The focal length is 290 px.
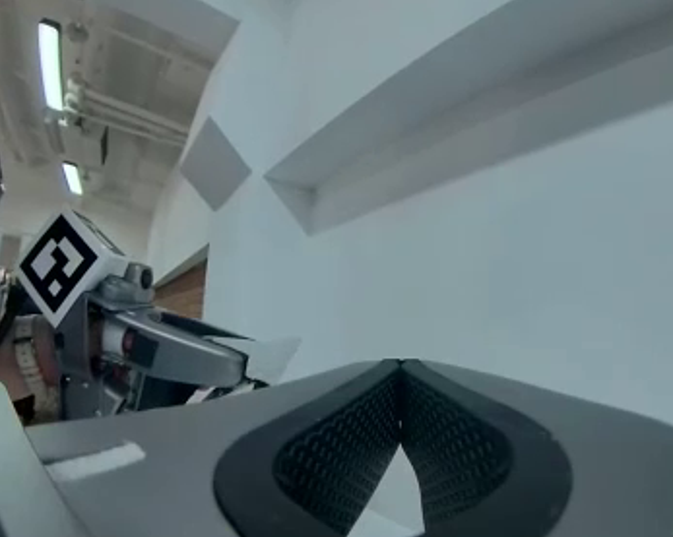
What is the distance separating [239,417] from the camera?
8.0 centimetres

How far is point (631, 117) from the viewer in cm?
23.3

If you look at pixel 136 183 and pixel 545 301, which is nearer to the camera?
pixel 545 301

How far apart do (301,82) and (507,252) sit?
26.16 inches

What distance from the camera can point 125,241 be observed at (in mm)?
4619

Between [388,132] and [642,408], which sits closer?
[642,408]

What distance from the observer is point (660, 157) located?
21.0 centimetres

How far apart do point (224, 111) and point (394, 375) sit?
2.829 ft

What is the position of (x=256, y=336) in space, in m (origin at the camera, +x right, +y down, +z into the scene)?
(-0.191, 0.163, 0.713)

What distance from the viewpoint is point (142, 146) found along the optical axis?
11.907 ft

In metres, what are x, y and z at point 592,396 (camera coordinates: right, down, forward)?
(0.314, 0.182, 0.281)

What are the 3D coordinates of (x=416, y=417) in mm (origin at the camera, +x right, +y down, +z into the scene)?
(27, 56, 101)

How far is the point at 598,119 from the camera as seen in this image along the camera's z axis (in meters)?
0.271

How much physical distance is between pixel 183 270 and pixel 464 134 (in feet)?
7.265

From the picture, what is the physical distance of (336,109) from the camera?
518mm

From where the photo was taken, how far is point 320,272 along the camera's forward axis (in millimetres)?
785

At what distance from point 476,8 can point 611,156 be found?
0.282 meters

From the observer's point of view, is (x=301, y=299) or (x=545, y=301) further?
(x=301, y=299)

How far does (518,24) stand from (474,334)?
1.553 ft

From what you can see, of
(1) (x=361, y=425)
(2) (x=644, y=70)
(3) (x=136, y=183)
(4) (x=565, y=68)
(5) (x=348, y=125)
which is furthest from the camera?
(3) (x=136, y=183)

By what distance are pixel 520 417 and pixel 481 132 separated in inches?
19.64

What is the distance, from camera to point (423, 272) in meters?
0.519

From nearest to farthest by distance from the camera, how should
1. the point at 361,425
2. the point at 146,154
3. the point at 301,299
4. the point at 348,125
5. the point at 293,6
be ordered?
the point at 361,425
the point at 348,125
the point at 301,299
the point at 293,6
the point at 146,154
